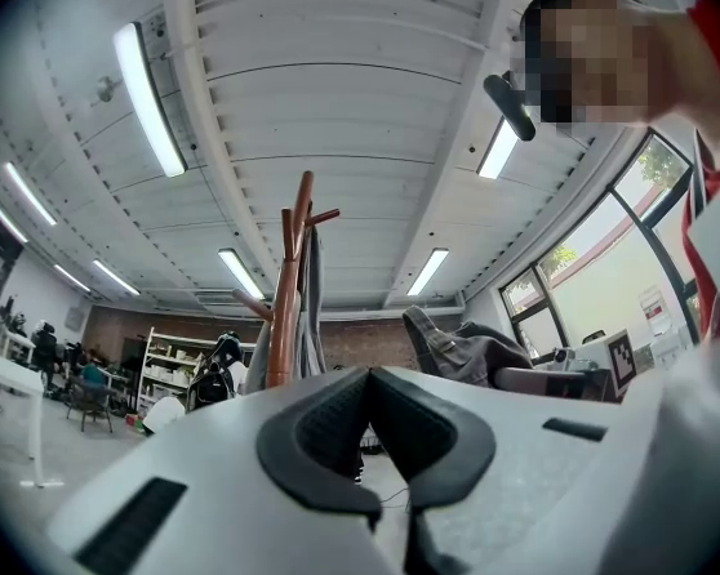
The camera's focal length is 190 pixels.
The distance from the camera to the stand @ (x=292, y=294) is 32 centimeters.
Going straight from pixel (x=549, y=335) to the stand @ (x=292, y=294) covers 381 centimeters.
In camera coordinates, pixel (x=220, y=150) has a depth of 116 centimeters.
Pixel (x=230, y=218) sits 188 centimeters from the camera.
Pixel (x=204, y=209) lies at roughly 172 centimeters from the camera.
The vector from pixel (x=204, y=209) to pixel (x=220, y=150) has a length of 83 centimeters.
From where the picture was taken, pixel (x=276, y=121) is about 110 centimeters away.
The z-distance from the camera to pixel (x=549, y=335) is 232 centimeters.
